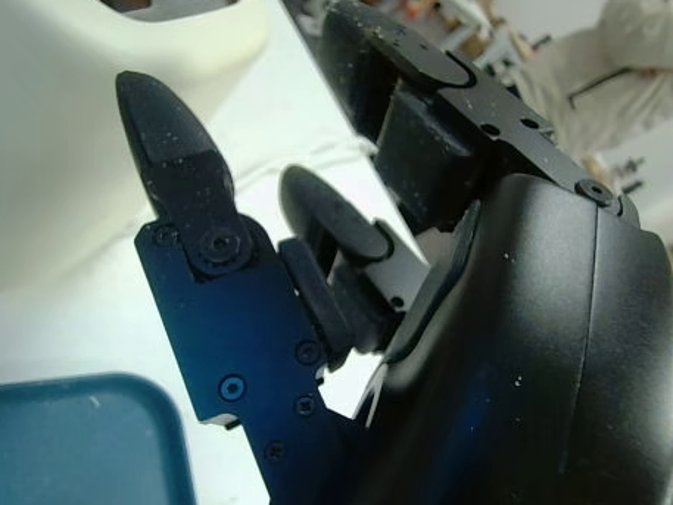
1. Which is nearest the camera out of the point at (142, 321) and the point at (174, 177)?
point at (174, 177)
2. The point at (199, 329) — depth (cm)? Number only.
7.4
3. What's the distance from my viewpoint to the point at (56, 0) (cm)? Number only.
11.9
4. Please estimate how far the point at (25, 287) lies from the point at (56, 0). Answer in cm. Number only.
15.4
5. Along the viewing direction, how far away is the point at (25, 287) (cm)? Number only.
22.3
6. Distance from the point at (142, 321) to the point at (143, 128) (cm)? Number only.
20.4
